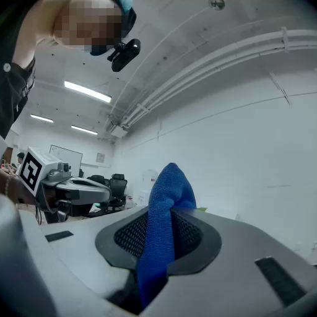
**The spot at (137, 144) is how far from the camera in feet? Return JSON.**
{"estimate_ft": 10.4}

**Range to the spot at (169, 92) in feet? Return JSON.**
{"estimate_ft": 5.3}

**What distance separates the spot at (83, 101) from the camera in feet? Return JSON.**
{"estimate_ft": 9.1}

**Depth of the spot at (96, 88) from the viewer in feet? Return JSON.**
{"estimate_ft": 7.8}

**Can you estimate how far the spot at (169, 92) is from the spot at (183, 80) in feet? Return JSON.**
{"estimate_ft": 1.2}

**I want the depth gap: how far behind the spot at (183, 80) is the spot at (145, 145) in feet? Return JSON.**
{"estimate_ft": 4.7}

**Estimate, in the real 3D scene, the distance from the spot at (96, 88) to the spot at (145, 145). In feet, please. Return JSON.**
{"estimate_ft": 8.4}

